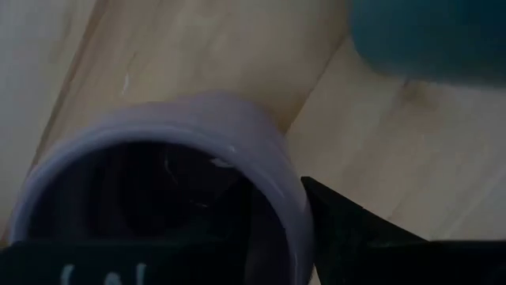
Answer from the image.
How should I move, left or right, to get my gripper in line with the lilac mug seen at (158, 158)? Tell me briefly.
That's left.
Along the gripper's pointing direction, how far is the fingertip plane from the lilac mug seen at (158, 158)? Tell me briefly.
That'd be 0.041 m.
